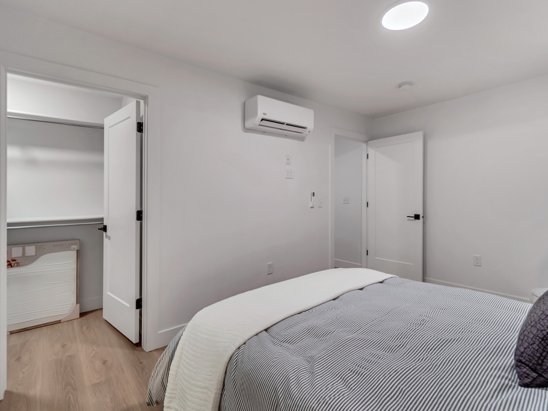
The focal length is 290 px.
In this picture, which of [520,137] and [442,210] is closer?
[520,137]

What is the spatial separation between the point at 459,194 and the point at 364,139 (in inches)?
56.9

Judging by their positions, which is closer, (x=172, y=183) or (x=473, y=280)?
(x=172, y=183)

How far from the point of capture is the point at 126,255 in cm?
258

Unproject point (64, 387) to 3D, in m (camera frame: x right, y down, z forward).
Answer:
(-1.35, 1.17, 1.93)

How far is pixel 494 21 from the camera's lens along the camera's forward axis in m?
1.92

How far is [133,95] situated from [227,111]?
829mm

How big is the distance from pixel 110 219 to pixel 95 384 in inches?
56.3

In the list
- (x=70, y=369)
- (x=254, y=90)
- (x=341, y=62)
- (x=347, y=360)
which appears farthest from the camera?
(x=254, y=90)

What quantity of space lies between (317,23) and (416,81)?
1.50m

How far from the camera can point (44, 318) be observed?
2.89 metres

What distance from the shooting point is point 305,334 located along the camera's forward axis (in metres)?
1.28

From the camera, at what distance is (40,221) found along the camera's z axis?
2.98 meters

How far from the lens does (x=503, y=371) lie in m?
0.96

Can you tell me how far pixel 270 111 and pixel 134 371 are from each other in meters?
2.43

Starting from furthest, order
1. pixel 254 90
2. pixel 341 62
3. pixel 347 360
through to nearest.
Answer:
pixel 254 90
pixel 341 62
pixel 347 360

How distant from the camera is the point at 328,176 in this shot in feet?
12.3

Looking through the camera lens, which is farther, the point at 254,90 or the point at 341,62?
the point at 254,90

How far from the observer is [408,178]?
3.78 m

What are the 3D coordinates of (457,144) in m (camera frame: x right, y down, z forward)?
(2.18, -0.73, 3.43)

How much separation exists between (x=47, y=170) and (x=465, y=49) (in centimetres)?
404

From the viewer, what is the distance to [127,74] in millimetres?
2286

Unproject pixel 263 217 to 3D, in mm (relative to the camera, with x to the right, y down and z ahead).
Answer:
(-112, 127, 3127)
